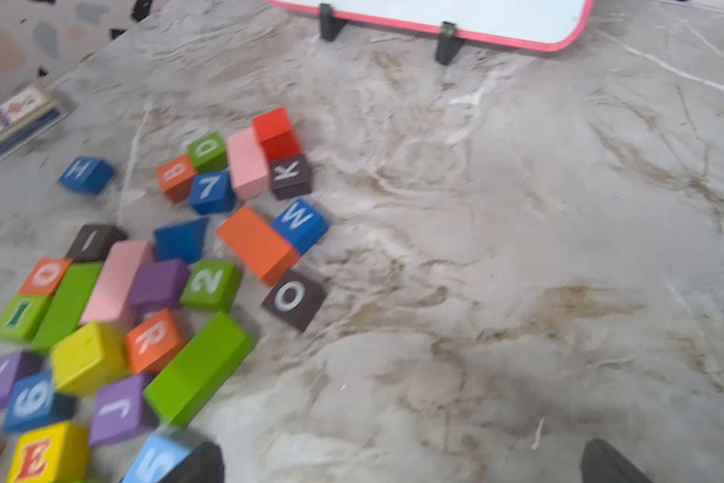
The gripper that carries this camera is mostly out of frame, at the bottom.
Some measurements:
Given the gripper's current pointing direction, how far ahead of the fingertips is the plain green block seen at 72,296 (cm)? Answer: Around 15.3 centimeters to go.
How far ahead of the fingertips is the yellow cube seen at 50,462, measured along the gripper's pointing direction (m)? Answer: That'd be 0.067 meters.
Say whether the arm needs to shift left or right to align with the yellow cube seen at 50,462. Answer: Hmm, left.
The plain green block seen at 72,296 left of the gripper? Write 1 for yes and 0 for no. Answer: 1
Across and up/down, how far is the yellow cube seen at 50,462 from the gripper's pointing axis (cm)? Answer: Aligning the claw with the yellow cube seen at 50,462 in gripper coordinates takes 19.3 centimeters to the left and 9.6 centimeters down.
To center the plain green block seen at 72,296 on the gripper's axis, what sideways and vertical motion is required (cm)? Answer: It's 23.4 centimeters to the left and 5.3 centimeters down in the gripper's frame.
